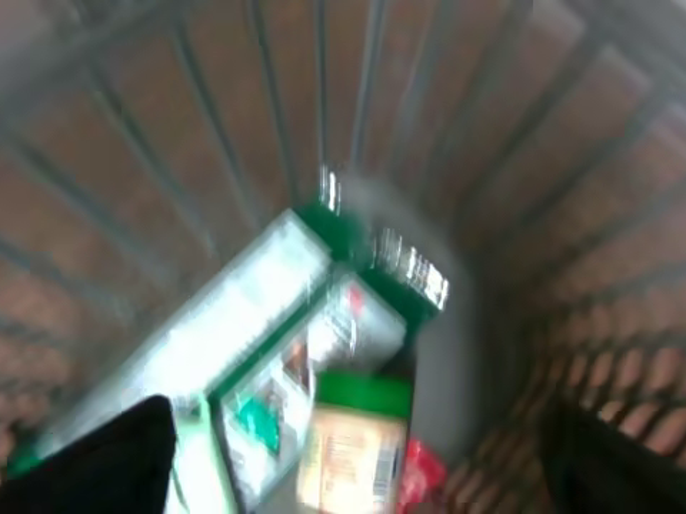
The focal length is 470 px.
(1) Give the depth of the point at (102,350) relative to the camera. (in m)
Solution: 0.339 metres
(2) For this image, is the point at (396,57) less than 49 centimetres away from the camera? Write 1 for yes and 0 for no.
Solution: 1
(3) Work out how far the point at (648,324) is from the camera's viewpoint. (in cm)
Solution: 24.6 centimetres
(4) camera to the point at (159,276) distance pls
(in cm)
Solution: 32.3 centimetres
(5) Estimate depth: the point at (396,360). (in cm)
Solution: 35.1 centimetres
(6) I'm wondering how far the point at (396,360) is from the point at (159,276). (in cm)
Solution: 18.2 centimetres
